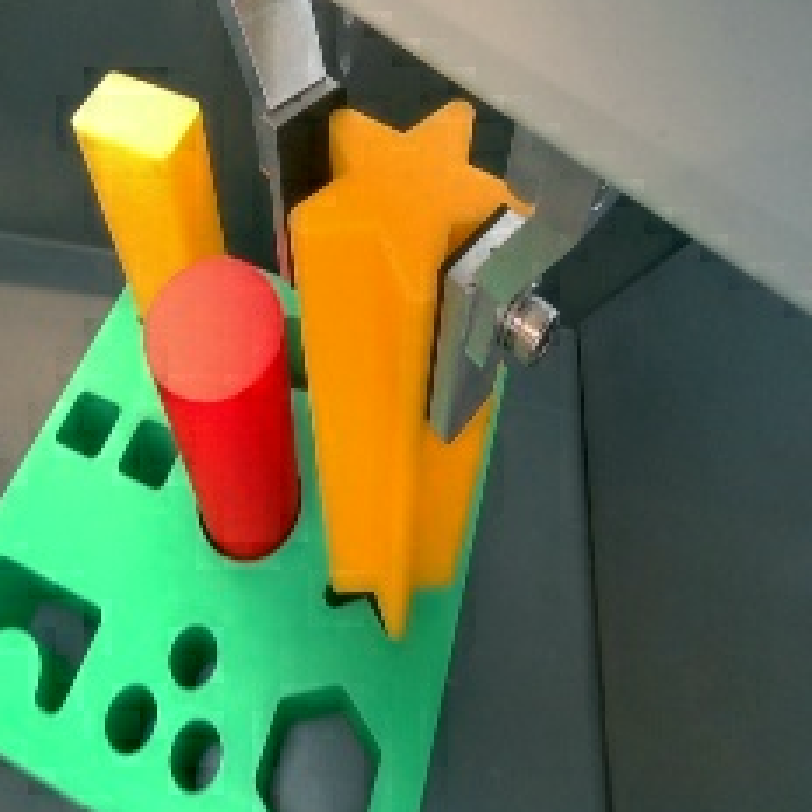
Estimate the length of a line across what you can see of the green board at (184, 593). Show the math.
Physical size ≈ 22.8 cm
Opposite edges: (7, 489), (432, 739)
Size in the image = sqrt((432 - 7)^2 + (739 - 489)^2) = 493 px
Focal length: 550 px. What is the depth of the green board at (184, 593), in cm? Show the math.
Depth = focal length * physical size / size in the image = 550 * 22.8 / 493 = 25.4 cm
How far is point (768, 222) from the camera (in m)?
0.061
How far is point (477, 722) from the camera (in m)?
0.286
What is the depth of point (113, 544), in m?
0.267
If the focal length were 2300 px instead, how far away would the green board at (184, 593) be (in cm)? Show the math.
Depth = focal length * physical size / size in the image = 2300 * 22.8 / 493 = 106.4 cm
